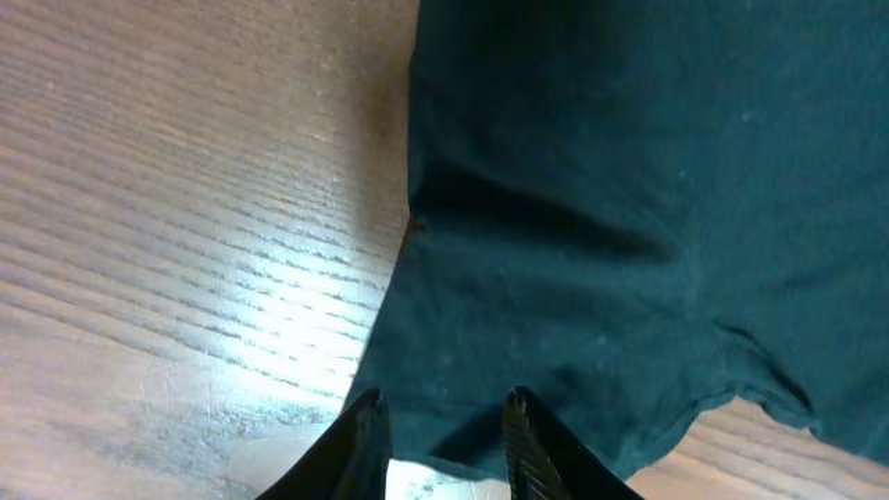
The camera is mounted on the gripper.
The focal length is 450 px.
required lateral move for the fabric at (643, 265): right
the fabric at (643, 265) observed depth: 177 millimetres
